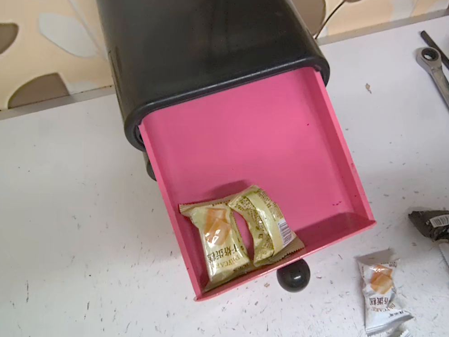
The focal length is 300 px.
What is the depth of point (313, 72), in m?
0.287
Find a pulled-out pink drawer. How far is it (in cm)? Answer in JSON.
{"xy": [261, 132], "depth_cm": 30.7}
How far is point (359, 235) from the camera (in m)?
0.397
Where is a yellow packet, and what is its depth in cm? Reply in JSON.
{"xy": [252, 202], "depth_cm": 26.4}
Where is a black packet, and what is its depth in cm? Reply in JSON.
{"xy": [440, 225], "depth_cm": 36.4}
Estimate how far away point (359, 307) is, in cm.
36.2
